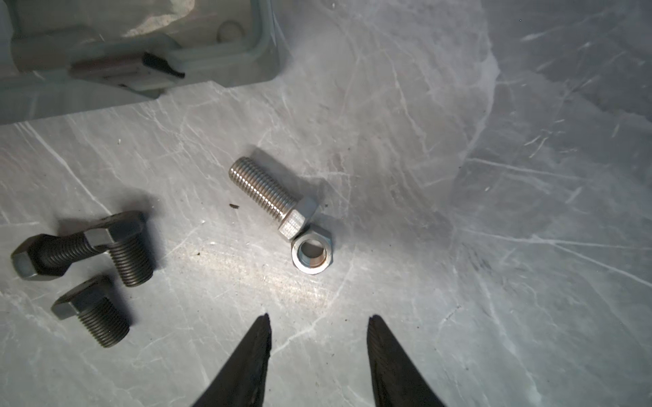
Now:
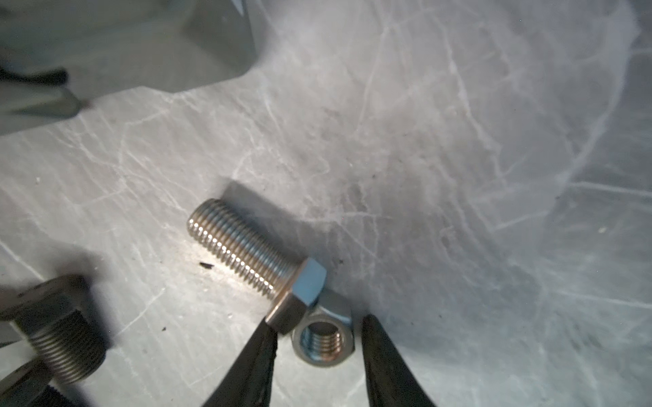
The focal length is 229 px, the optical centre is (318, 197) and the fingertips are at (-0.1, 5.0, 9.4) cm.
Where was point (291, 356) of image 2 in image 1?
[289, 273]
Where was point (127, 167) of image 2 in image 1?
[186, 135]
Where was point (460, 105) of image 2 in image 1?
[401, 107]
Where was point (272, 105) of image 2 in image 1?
[286, 100]
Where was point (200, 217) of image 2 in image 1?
[237, 167]
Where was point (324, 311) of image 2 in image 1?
[314, 233]
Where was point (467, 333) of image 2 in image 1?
[407, 258]
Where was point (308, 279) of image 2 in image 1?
[305, 207]
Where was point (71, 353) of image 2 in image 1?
[134, 263]
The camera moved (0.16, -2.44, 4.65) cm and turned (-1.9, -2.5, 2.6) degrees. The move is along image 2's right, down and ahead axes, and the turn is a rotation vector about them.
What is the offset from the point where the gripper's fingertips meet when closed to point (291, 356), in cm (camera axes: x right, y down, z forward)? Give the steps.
Match in image 1: (289, 273)
Lens distortion: small
Without the rotation = (289, 273) rotated by (1.9, 2.5, -2.6) degrees = (303, 265)
Disparity in y = 265 − 356 = -91 px
Pixels from centre = 265 − 197 = 68 px
Depth = (focal length × move down − pixels from centre × move ahead) / disparity = (229 × (-2.44) − 68 × 4.65) / (-91) = (-558.76 − 316.2) / (-91) = -874.96 / (-91) = 9.6 cm
Right of the camera ≈ -1.1 cm
Down from the camera ≈ 6.3 cm
Offset = (right, down, depth) − fingertips = (-1.1, 6.3, 9.6) − (-0.1, 5.0, 9.4) = (-1.0, 1.3, 0.2) cm
Between the fingers? maybe
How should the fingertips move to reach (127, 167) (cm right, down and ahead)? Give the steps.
Match in image 1: (186, 135)
Lens distortion: small
Without the rotation = (186, 135) rotated by (1.9, 2.5, -2.6) degrees = (195, 134)
Disparity in x = 195 − 127 = 68 px
Pixels from centre = 195 − 318 = -123 px
Depth = (focal length × move right − pixels from centre × move ahead) / disparity = (229 × 0.16 − (-123) × 4.65) / 68 = (36.64 − (-571.95)) / 68 = 608.59 / 68 = 8.9 cm
Right of the camera = (x − centre x) × depth / focal length = (127 − 318) × 8.9 / 229 = -7.4 cm
Down from the camera = (y − centre y) × depth / focal length = (167 − 197) × 8.9 / 229 = -1.2 cm
Offset = (right, down, depth) − fingertips = (-7.4, -1.2, 8.9) − (-0.1, 5.0, 9.4) = (-7.3, -6.2, -0.5) cm
Between the fingers? no
